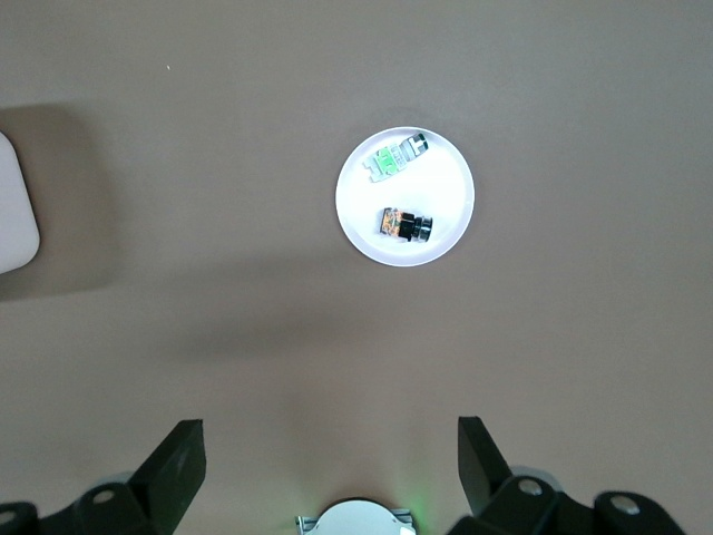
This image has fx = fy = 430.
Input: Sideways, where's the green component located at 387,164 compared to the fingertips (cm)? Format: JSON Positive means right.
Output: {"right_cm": 5.1}
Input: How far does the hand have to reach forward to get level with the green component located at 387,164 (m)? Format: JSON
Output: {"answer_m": 0.410}
